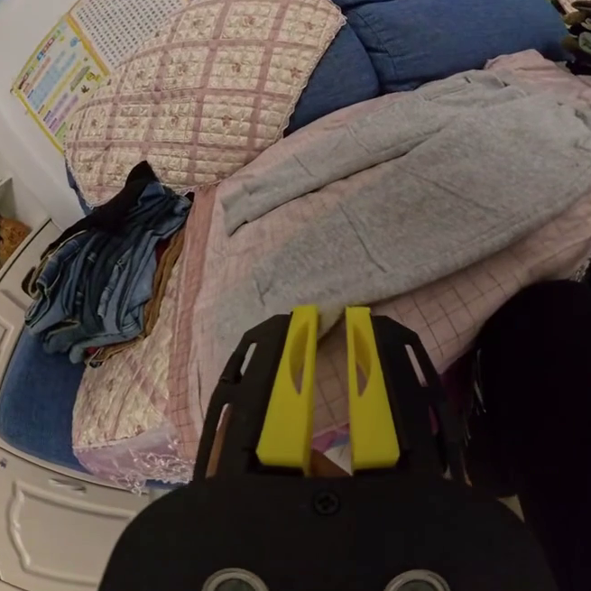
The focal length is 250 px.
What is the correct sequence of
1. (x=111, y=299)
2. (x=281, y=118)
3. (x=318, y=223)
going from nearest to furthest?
(x=318, y=223), (x=111, y=299), (x=281, y=118)

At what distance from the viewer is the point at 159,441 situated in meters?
0.44

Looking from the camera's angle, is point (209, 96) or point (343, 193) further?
point (209, 96)

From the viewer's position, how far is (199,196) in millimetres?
970

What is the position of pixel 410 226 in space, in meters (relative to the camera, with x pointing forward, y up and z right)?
(0.339, 0.103, 0.166)

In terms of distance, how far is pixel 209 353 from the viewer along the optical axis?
445 mm

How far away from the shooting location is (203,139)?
86.7 centimetres

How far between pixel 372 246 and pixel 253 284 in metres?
0.21

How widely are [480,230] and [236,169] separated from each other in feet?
3.13

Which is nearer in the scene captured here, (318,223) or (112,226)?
(318,223)

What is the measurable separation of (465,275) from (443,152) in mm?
282

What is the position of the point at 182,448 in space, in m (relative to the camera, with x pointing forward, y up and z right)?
(0.381, -0.265, -0.209)

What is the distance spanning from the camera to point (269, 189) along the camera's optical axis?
681mm

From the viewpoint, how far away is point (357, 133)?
62.6cm

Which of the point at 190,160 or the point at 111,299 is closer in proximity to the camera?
the point at 111,299

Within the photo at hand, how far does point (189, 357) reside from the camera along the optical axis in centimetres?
47.4

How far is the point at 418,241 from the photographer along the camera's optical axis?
319 millimetres

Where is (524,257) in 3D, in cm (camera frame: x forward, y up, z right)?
(22.6, 5.2, 27.6)

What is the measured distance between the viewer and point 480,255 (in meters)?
0.26

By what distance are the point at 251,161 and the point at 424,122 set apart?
677 mm

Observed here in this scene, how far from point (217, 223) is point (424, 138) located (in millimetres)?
615

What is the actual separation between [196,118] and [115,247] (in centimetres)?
56.9

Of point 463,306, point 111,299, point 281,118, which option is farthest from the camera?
point 281,118
